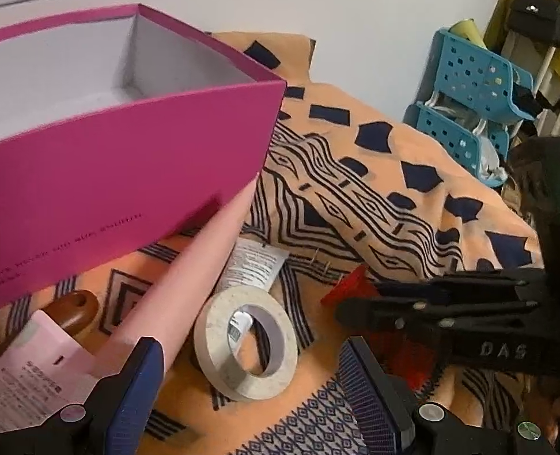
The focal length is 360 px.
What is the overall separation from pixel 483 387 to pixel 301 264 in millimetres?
153

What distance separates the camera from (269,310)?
181 mm

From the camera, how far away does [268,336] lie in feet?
0.60

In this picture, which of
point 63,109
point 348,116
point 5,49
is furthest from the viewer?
point 348,116

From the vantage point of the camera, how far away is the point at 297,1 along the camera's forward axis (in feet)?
1.57

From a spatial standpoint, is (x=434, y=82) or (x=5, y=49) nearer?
(x=5, y=49)

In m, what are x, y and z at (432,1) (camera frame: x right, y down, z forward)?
(0.364, -0.531, 0.652)

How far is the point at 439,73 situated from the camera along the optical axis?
2.610 feet

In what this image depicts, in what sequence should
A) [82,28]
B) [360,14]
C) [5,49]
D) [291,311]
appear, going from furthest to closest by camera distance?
[360,14]
[82,28]
[5,49]
[291,311]

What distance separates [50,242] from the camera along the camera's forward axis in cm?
16.1

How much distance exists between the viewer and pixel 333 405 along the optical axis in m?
0.17

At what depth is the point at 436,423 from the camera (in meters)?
0.07

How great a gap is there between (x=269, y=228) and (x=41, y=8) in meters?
0.35

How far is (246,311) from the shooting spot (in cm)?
17.8

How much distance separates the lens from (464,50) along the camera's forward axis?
0.71 metres

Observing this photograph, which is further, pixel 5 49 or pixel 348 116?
pixel 348 116

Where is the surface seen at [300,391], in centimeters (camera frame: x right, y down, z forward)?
(1.2, 8.6, 17.3)

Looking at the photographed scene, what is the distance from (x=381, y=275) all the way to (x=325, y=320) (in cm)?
6.5

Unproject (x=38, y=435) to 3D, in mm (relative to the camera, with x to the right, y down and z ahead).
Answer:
(-53, 46, 55)

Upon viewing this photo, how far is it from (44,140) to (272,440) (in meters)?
0.17

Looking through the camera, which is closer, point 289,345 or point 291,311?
point 289,345

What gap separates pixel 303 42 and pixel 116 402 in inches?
22.25

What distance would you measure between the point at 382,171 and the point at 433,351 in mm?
248
